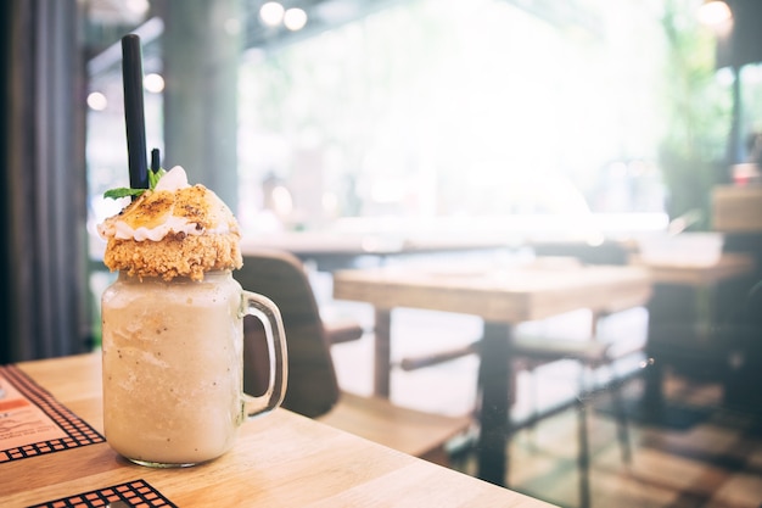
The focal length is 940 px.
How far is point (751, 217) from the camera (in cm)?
85.2
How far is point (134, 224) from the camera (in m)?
0.540
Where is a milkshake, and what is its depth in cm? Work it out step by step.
Location: (179, 328)
Opposite edges: (174, 169), (181, 464)
Span in pixels = sqrt((181 - 174)**2 + (464 - 169)**2) = 295 px
Physical span ~ 16.8 cm
Distance from the camera = focal length * physical span / span in pixels = 940 * 16.8 / 295 = 53.5 cm
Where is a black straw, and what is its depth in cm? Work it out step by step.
Location: (134, 111)
Opposite edges: (129, 34), (139, 188)
Span in pixels = sqrt((139 - 129)**2 + (188 - 34)**2) = 154 px
Physical span ~ 9.3 cm
Distance from the camera = focal length * physical span / span in pixels = 940 * 9.3 / 154 = 56.8 cm
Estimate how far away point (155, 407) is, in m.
0.533
